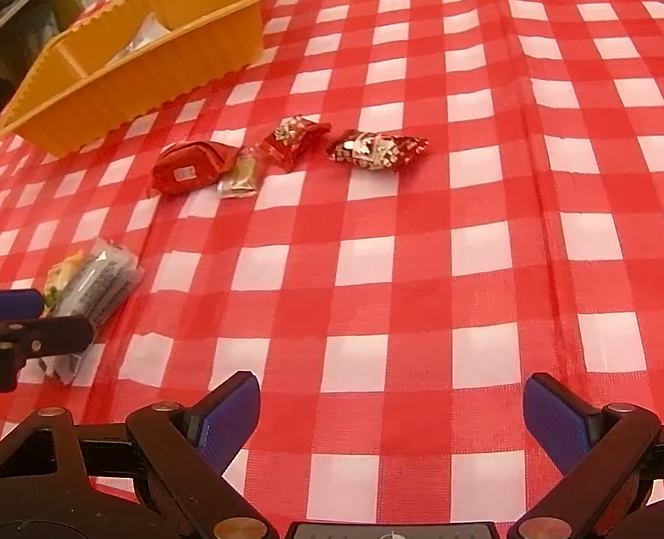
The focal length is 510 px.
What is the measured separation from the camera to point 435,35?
361 mm

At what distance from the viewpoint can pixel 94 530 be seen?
56 millimetres

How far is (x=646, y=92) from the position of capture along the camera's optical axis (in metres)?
0.264

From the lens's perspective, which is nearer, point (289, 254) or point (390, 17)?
point (289, 254)

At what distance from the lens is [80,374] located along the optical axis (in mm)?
271

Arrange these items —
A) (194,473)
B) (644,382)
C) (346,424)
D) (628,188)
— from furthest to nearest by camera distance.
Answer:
(628,188) > (346,424) > (644,382) > (194,473)

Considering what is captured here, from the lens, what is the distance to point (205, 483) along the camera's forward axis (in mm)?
70

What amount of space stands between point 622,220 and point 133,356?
25.8cm

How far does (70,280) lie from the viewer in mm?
282

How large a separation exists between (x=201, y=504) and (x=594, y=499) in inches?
2.13

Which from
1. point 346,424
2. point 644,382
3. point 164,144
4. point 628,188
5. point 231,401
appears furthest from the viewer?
point 164,144

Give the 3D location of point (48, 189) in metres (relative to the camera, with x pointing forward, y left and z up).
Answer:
(0.413, 0.257, 0.069)

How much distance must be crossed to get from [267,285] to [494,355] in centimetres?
12.0

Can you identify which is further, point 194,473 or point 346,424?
point 346,424

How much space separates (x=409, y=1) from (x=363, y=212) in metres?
0.248

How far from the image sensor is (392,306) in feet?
0.772

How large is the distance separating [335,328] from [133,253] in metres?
0.154

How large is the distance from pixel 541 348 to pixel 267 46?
0.349 metres

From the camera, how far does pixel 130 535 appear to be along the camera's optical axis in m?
0.056

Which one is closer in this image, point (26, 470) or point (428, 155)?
point (26, 470)

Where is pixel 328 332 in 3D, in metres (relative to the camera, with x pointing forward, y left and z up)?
(0.238, 0.002, -0.029)

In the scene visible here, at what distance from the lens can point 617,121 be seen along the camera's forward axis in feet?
0.843

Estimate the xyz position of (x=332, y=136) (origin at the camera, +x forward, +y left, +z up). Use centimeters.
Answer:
(32.0, 0.1, 8.4)
